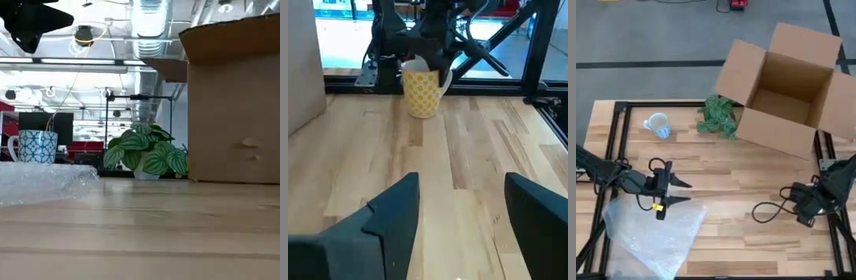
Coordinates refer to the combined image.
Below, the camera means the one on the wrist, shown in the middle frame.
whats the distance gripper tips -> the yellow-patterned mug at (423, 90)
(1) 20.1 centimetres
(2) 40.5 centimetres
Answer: 2
